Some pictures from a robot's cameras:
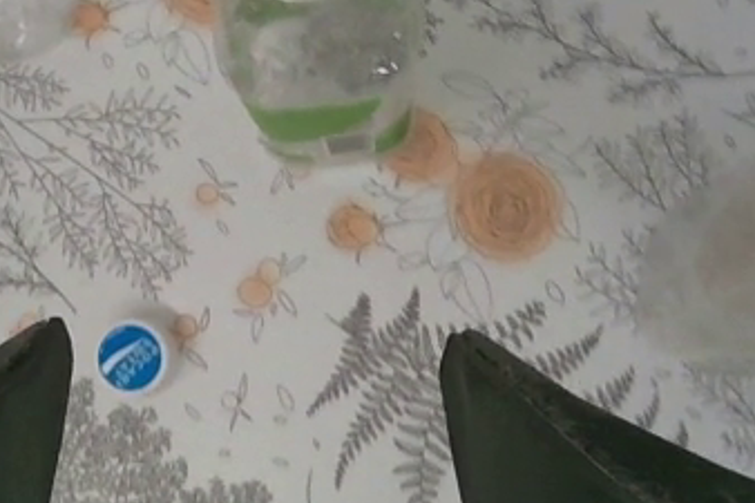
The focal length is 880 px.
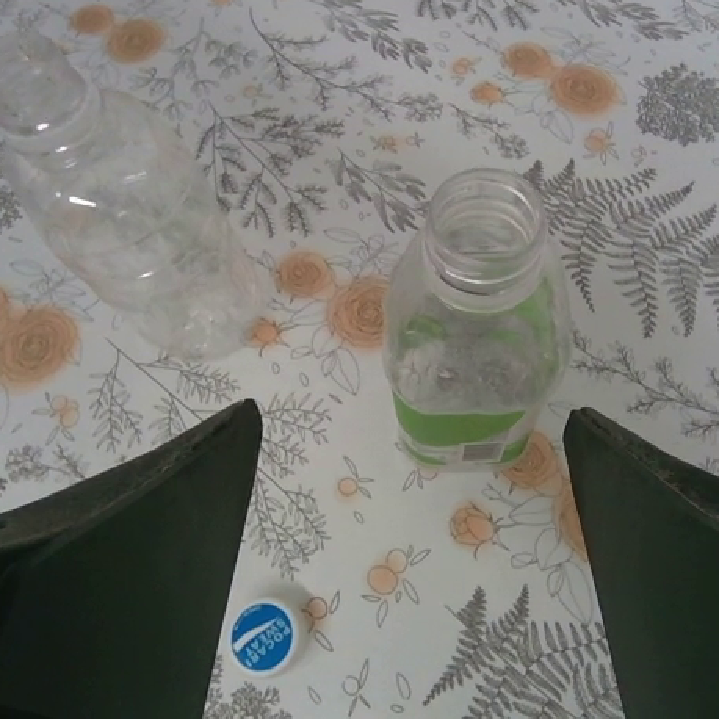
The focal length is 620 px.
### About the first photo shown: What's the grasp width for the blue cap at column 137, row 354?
3 cm.

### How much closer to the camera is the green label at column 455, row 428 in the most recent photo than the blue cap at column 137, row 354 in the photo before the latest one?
12 cm.

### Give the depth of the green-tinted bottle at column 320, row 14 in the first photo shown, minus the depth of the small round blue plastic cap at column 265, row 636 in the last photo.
-3 cm.

